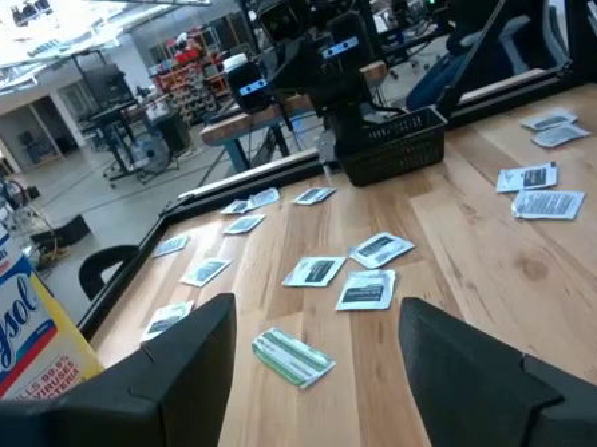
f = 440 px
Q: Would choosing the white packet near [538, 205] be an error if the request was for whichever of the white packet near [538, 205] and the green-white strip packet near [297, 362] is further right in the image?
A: no
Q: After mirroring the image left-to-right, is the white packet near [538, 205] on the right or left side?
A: left
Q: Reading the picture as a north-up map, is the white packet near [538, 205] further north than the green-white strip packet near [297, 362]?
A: yes
